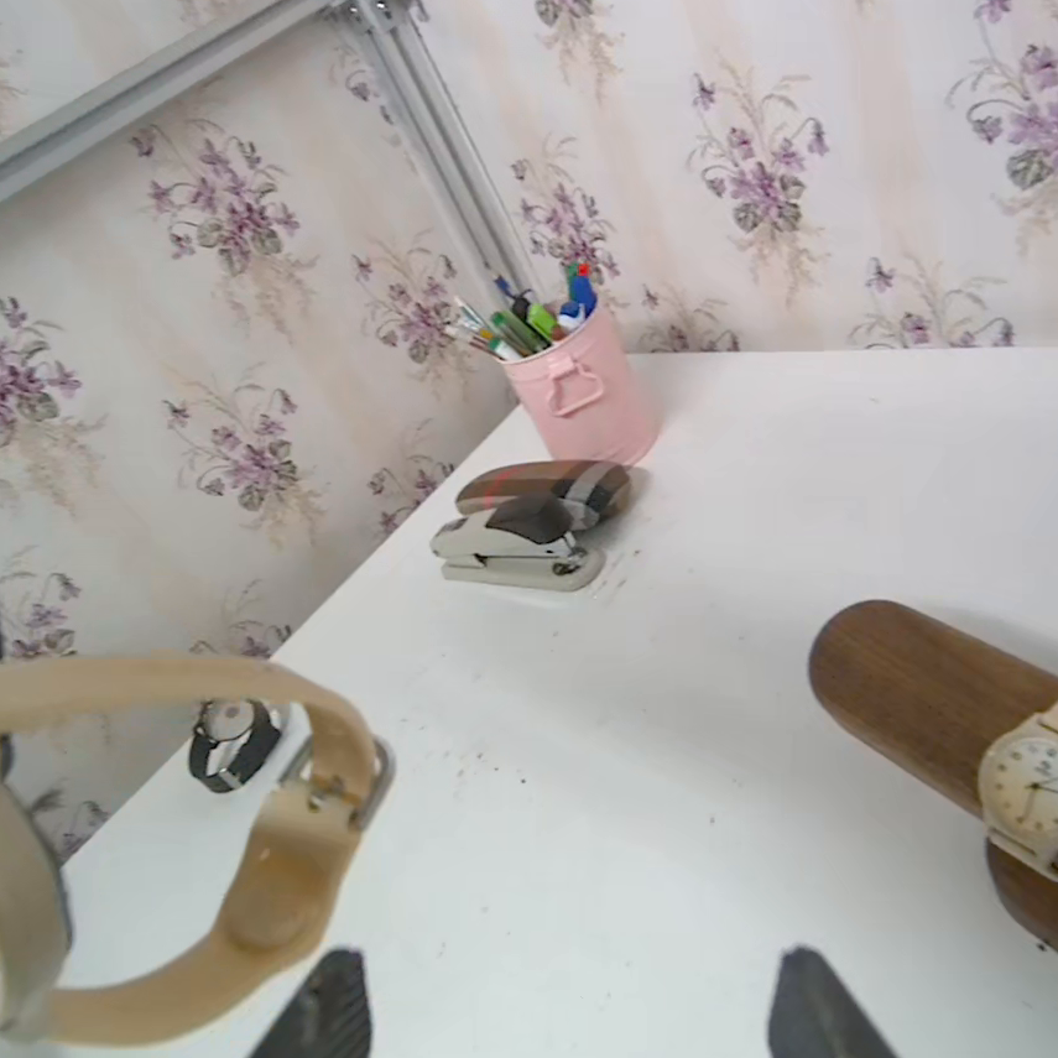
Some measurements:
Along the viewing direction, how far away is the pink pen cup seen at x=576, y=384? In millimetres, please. 623 mm
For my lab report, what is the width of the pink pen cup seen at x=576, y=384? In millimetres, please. 82 mm
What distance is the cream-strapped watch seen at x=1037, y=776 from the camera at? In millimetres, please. 247 mm
